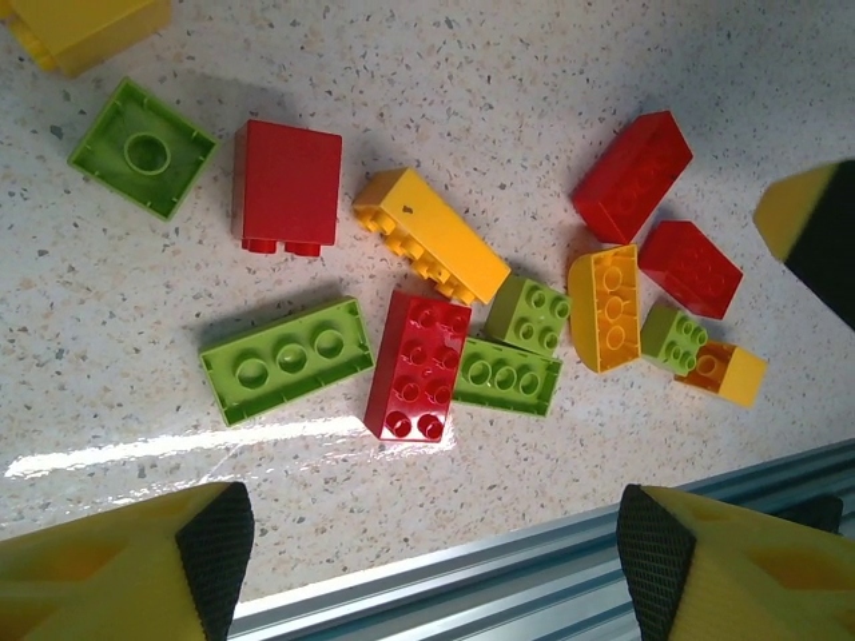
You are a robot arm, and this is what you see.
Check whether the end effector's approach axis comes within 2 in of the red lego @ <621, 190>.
No

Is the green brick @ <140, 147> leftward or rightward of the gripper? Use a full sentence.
To line up with the green brick @ <140, 147>, the gripper must shift left.

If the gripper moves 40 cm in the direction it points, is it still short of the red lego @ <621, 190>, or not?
No

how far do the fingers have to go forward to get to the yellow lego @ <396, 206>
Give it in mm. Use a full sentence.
In the pointing direction, the distance still to close between the jaws and the yellow lego @ <396, 206> is 124 mm.

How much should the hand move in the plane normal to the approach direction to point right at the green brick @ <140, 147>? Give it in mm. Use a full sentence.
In gripper coordinates, pointing the fingers straight at the green brick @ <140, 147> calls for a shift of 94 mm left and 47 mm up.

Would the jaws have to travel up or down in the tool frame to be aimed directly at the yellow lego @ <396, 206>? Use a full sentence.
In the gripper's own frame, pointing straight at the yellow lego @ <396, 206> requires the gripper to move up.

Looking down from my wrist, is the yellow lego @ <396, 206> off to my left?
Yes

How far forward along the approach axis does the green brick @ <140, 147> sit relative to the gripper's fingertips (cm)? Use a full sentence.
Along the gripper's pointing direction, the green brick @ <140, 147> lies ahead of the fingertips by 10.1 cm.

